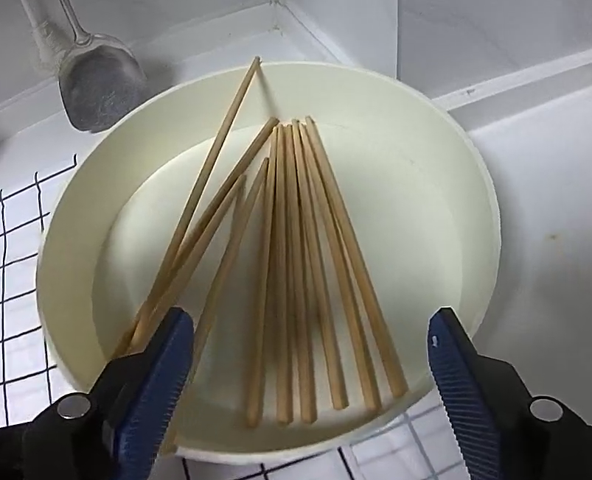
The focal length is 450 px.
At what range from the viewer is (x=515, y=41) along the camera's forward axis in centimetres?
33.6

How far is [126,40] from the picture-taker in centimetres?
47.4

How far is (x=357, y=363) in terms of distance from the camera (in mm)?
260

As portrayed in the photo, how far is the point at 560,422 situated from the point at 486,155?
1.096ft

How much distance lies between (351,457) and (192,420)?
96 mm

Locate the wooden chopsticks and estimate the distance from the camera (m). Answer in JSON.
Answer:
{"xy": [300, 270], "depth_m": 0.299}

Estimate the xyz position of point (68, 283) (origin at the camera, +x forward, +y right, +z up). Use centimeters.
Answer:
(28.6, -15.7, -3.2)

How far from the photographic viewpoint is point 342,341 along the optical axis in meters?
0.27

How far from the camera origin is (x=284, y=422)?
9.62 inches

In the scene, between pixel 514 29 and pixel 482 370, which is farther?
pixel 514 29

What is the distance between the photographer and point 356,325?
0.27 m

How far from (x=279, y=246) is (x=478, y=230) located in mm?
134

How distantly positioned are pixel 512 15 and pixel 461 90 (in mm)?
81

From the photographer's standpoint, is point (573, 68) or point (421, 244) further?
point (573, 68)

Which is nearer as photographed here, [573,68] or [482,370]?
[482,370]

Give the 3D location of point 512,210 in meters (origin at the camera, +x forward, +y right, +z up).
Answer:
(0.333, 0.173, 0.022)

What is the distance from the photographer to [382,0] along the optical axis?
291 millimetres

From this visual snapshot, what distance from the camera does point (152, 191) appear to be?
1.175ft
